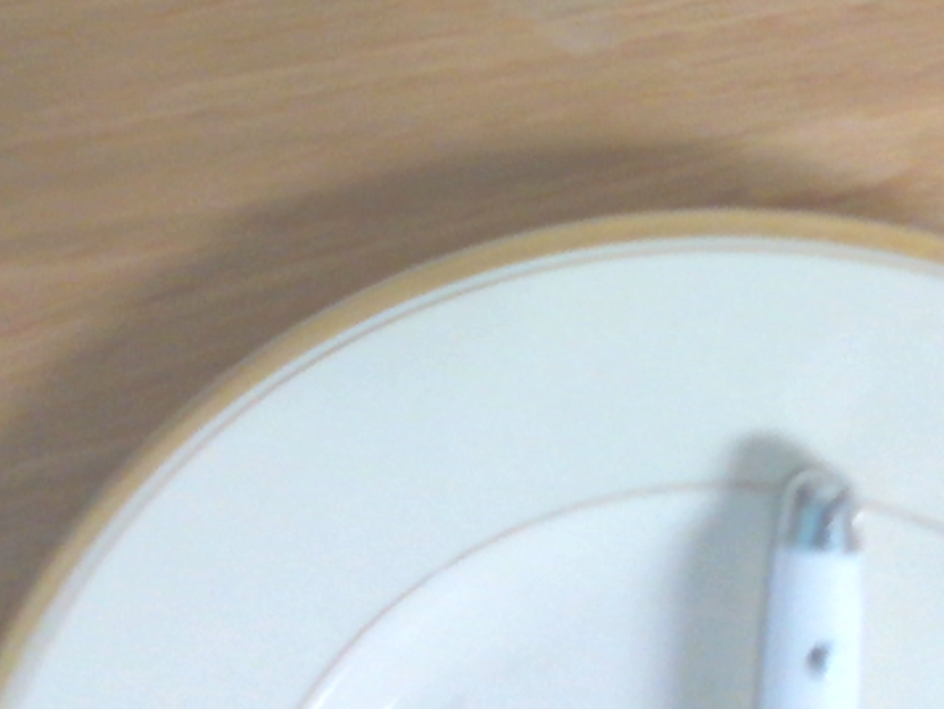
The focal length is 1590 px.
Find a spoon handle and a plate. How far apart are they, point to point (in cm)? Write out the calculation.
Spoon handle: pixel (805, 633), depth ≈ 24.4 cm
Plate: pixel (425, 473), depth ≈ 24.4 cm
Gap in the image plane ≈ 6.2 cm
Depth gap = 24.4 − 24.4 = 0.0 cm
Straight-line distance = √(gap in the image plane² + depth gap²) = √(6.2² + 0.0²) = 6.2 cm
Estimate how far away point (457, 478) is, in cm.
24.5
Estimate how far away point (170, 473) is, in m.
0.241
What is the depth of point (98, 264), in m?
0.264
